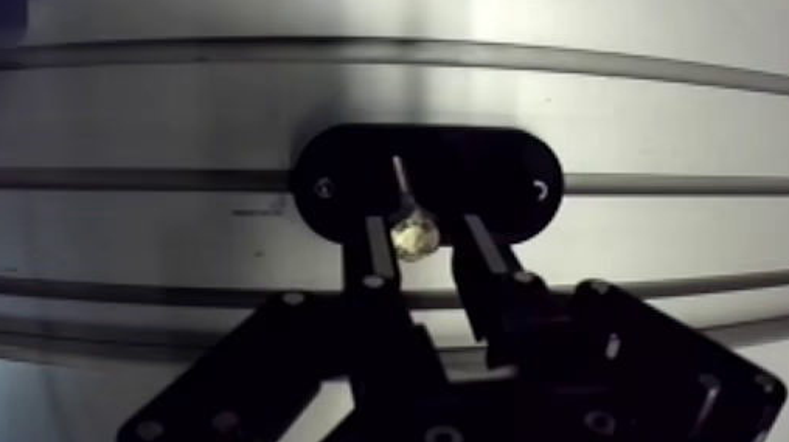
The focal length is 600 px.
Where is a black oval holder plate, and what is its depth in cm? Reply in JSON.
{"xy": [483, 171], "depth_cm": 21.4}
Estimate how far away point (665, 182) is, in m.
0.233
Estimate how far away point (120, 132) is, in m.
0.222
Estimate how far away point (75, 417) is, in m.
0.245
